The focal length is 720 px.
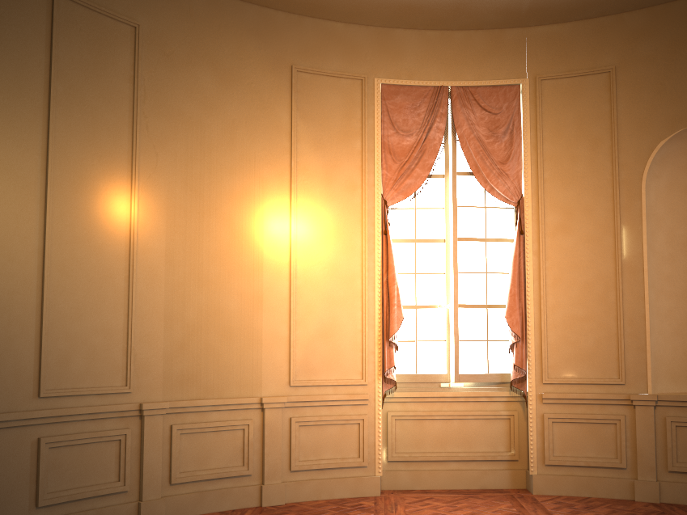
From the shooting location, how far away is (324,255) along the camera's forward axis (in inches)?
250

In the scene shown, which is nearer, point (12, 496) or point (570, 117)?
point (12, 496)

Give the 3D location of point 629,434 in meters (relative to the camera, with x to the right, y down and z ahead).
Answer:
(2.43, 1.51, 5.89)

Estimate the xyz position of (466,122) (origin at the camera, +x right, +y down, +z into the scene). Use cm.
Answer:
(114, -125, 665)

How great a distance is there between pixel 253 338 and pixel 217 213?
1069mm

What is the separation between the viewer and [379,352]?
250 inches

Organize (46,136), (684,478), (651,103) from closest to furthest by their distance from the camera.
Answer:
(46,136)
(684,478)
(651,103)

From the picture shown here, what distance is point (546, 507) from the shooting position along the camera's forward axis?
5585 millimetres

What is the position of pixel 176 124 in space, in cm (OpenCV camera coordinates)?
(-132, -105, 587)

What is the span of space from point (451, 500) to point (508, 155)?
10.2ft

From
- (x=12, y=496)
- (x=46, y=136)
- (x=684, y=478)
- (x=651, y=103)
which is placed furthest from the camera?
(x=651, y=103)

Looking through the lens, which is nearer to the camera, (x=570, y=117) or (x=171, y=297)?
(x=171, y=297)

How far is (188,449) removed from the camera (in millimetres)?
5625

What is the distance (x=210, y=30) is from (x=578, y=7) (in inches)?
125

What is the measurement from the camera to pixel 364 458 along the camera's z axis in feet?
20.3

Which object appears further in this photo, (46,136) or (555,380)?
(555,380)

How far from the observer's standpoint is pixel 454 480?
6405 millimetres

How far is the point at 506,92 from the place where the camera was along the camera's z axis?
667 centimetres

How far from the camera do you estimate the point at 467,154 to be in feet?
21.8

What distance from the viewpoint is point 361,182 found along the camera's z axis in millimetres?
6533

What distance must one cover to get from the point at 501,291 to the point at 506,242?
0.47 meters

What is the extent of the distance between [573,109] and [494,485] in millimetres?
3496

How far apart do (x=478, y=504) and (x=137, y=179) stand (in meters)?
3.73
